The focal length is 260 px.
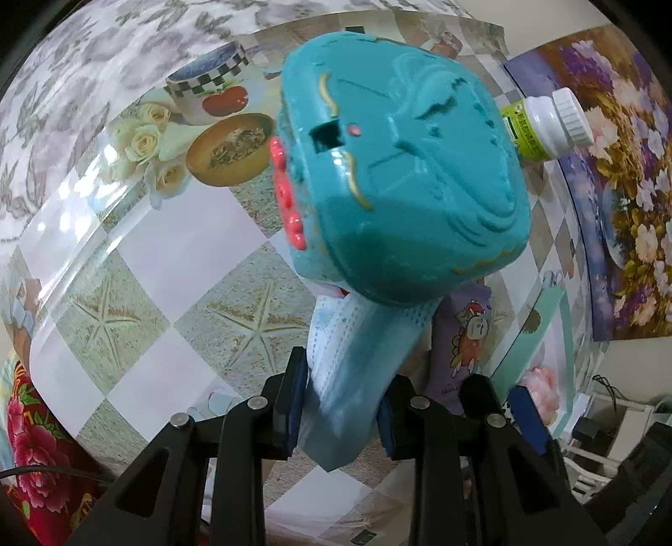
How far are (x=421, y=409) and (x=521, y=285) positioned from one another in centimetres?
20.2

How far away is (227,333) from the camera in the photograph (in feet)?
0.390

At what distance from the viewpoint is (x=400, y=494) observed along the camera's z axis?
165 mm

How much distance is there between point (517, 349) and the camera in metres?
0.188

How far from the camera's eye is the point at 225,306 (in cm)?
11.8

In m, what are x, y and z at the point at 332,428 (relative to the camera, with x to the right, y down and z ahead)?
(-0.001, 0.052, 0.086)

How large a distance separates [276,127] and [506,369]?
0.819 ft

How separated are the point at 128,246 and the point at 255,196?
72mm

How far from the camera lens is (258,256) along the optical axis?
0.121 metres

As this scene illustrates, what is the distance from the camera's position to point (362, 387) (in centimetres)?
8.1

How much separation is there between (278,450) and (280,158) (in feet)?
0.291

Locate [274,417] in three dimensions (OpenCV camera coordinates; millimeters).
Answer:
(-18, 39, 69)

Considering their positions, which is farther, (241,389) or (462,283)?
(241,389)

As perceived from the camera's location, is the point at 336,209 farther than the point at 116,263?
No

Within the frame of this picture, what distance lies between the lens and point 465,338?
0.479ft

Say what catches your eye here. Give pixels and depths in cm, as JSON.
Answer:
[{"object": "teal plastic case", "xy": [403, 168], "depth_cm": 4.8}, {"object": "light blue face mask", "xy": [357, 357], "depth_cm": 8.1}]

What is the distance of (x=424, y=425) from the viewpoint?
0.063m

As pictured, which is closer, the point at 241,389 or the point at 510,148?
the point at 510,148
